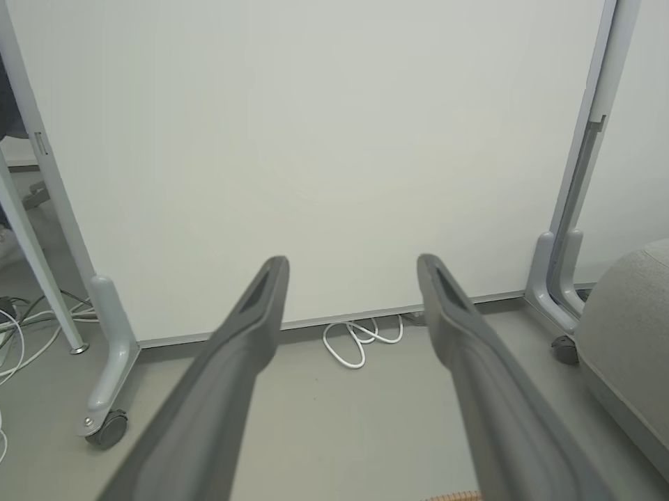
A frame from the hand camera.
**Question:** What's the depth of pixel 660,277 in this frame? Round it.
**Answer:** 0.44 metres.

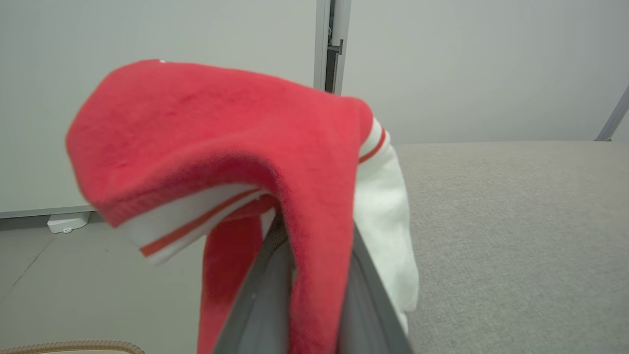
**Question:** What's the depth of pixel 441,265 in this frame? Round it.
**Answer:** 0.24 metres.

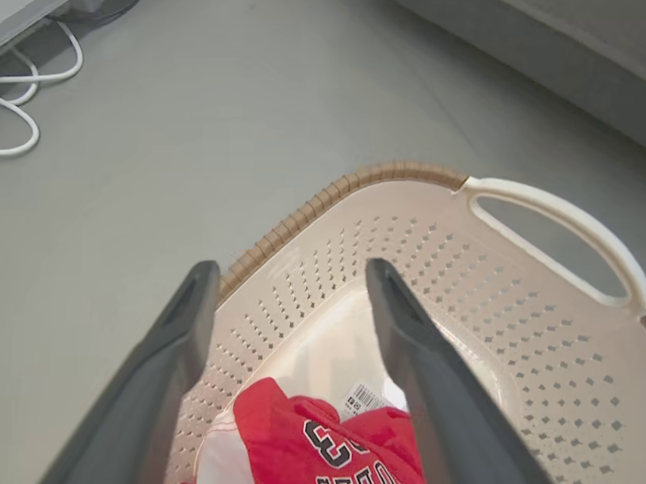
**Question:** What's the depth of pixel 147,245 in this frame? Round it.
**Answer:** 0.38 metres.

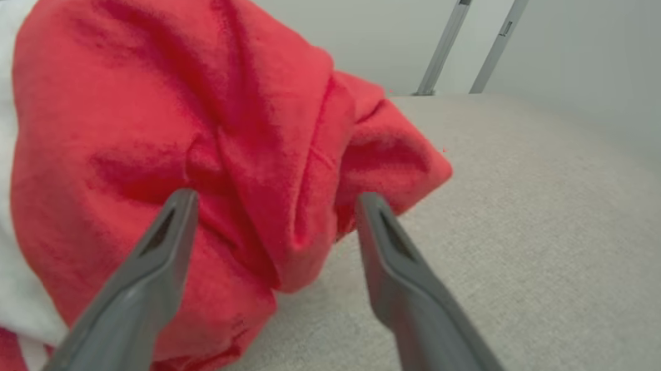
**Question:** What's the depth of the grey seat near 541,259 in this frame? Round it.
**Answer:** 0.32 metres.

